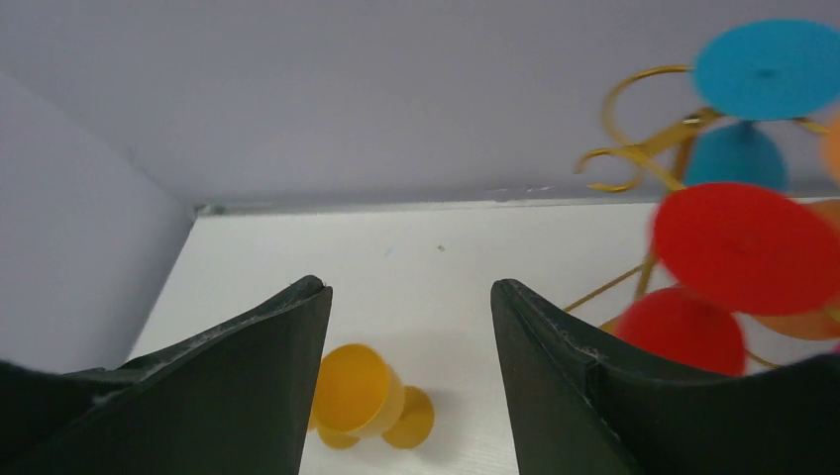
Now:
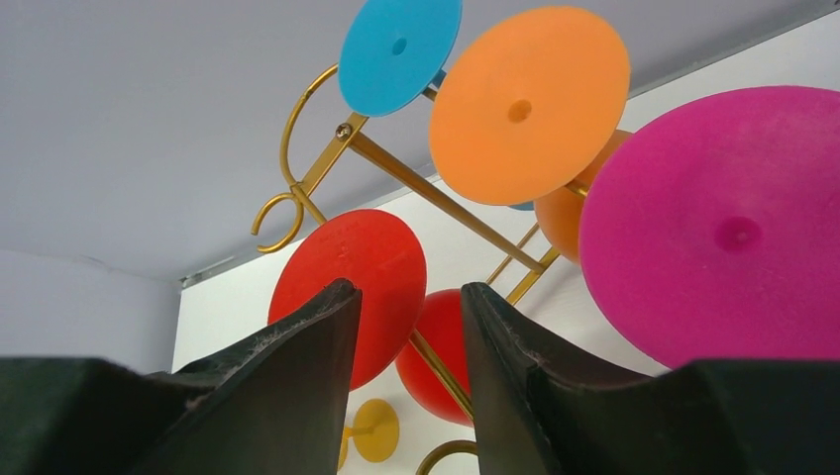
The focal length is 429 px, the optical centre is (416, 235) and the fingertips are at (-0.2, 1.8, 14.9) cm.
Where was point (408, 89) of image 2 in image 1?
[774, 111]
